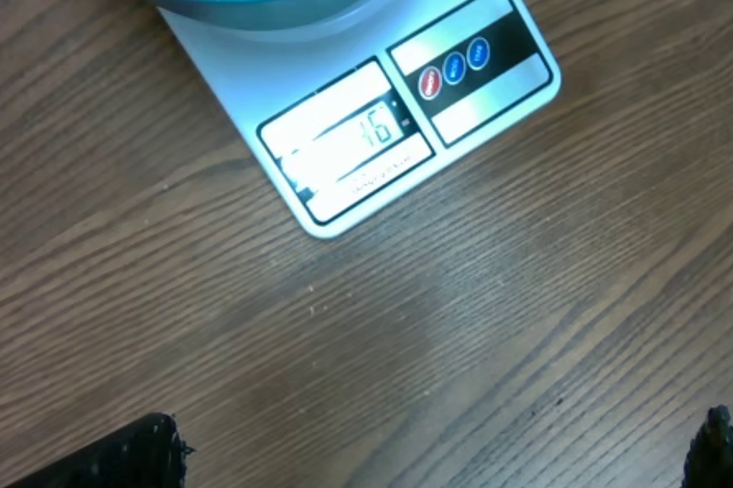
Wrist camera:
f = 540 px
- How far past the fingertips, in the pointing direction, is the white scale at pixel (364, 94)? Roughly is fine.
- It's 19 cm.
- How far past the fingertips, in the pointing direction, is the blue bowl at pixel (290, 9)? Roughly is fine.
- It's 15 cm.
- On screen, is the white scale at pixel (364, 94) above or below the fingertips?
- In the picture, the white scale at pixel (364, 94) is above the fingertips.
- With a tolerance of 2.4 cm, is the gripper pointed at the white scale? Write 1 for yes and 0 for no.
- 0
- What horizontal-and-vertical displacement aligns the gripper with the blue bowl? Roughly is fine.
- 6 cm left and 7 cm up should do it.
